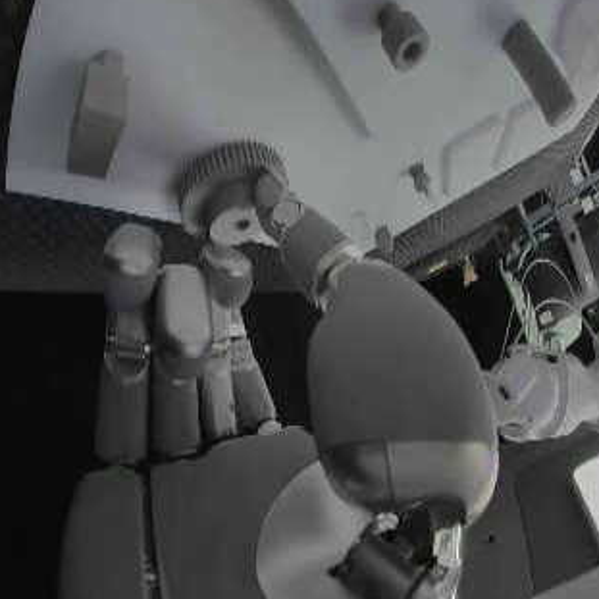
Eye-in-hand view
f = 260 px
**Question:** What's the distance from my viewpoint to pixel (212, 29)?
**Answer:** 6.2 cm from the camera.

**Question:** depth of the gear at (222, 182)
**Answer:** 11.5 cm, roughly.

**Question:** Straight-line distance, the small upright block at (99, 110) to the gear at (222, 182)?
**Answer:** I'd say 7.0 cm.

